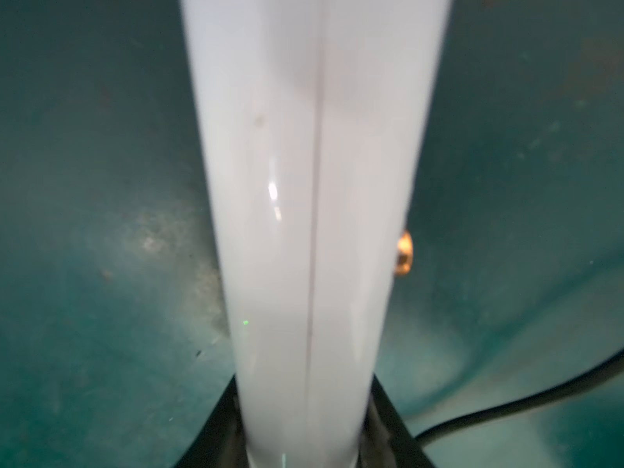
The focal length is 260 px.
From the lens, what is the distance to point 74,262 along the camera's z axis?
85mm

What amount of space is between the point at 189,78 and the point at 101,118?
0.088ft

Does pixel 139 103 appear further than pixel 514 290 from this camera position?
No

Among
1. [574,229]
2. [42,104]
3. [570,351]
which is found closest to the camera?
[42,104]

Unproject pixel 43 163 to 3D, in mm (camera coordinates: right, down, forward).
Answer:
(-78, -19, 72)

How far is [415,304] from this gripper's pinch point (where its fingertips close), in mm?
48

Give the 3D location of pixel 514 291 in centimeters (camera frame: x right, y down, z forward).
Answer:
(7.3, 1.9, 9.8)

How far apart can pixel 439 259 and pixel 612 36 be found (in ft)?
0.23

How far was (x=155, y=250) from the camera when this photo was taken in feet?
0.28

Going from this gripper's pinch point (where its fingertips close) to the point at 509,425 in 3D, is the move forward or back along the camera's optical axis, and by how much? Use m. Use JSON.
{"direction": "forward", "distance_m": 0.031}

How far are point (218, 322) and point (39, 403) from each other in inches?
3.55

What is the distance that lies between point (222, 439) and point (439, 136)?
9.4cm

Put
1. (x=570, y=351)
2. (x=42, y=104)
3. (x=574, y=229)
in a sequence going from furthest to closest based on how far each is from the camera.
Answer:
(x=570, y=351) → (x=574, y=229) → (x=42, y=104)

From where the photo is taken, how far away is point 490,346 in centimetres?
10.8

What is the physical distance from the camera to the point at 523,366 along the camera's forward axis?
0.373 ft

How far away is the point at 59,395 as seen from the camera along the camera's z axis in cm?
10.8

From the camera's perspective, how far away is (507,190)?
83mm

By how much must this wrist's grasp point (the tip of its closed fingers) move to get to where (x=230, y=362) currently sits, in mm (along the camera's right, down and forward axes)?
(-29, 0, 8)

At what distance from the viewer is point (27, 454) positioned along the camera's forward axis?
121 mm

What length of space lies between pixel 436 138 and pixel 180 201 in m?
0.08

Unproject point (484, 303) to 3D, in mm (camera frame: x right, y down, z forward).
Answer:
(63, 24, 100)

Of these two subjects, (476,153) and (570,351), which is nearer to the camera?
(476,153)

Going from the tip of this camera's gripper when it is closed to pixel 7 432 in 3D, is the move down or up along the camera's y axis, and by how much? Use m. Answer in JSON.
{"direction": "down", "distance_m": 0.036}

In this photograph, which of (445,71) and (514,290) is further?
(514,290)

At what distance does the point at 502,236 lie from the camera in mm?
89

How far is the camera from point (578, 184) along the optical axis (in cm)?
8.4

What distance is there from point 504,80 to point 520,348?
0.10 m
